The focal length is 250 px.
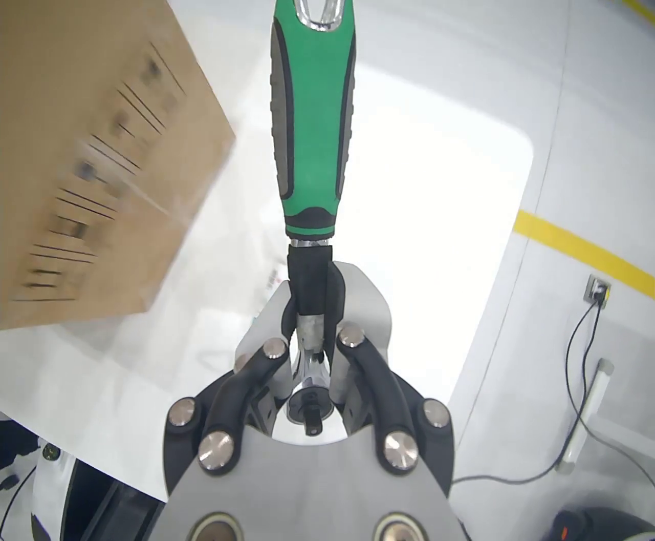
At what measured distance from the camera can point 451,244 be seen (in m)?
0.302

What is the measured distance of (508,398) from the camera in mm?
874

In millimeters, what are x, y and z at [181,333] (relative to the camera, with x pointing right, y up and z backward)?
(-163, -79, -281)

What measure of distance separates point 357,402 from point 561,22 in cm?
209.4

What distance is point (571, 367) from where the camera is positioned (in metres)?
0.873

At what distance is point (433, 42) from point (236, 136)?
1304mm

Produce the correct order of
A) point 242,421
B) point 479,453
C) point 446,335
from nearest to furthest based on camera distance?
point 242,421 → point 446,335 → point 479,453

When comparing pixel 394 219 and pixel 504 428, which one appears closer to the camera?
pixel 394 219

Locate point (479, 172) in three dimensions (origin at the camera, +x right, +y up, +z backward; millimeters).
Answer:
(201, 119, -309)

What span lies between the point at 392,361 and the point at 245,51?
434 mm

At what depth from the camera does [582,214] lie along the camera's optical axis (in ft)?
3.334

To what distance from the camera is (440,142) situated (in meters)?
0.308

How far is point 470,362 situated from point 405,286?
82.4cm

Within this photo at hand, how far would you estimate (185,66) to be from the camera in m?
0.181

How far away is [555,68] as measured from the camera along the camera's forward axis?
1073 mm

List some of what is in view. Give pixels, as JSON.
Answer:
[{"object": "green handle", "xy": [313, 112]}]

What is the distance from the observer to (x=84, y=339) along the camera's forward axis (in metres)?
0.278

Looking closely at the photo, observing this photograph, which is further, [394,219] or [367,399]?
[394,219]
